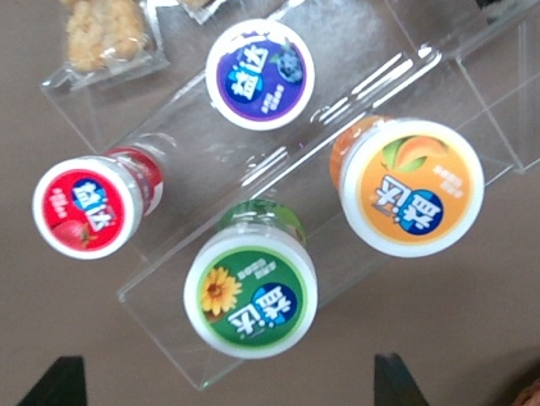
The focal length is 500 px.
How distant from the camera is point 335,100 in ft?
1.347

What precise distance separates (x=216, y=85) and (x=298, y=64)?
0.140 feet

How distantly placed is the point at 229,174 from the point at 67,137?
0.146 meters

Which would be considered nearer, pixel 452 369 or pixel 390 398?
pixel 390 398

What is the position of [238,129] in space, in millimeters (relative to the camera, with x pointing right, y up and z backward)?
(-27, 62, -419)

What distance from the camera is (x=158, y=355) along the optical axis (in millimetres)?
464

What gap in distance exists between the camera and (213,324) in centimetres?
20.7

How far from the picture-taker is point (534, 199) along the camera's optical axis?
0.424 metres

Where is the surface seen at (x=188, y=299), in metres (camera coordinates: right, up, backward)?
(-0.034, -0.040, -0.206)

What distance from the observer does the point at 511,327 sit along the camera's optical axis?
0.449m

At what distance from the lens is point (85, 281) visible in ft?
1.483

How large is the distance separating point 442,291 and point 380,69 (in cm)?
20.3

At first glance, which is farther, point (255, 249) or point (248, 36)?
point (248, 36)

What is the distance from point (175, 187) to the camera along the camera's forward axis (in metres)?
0.432

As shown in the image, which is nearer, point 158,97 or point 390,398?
point 390,398

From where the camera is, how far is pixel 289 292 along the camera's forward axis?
8.00 inches

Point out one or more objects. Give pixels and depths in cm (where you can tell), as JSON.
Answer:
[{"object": "green gum", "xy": [250, 292], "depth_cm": 20.3}, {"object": "orange gum", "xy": [412, 186], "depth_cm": 19.2}, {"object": "red gum", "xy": [91, 204], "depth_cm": 26.1}, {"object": "clear acrylic rack", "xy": [465, 74]}]

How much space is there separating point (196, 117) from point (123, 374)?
25.3 centimetres
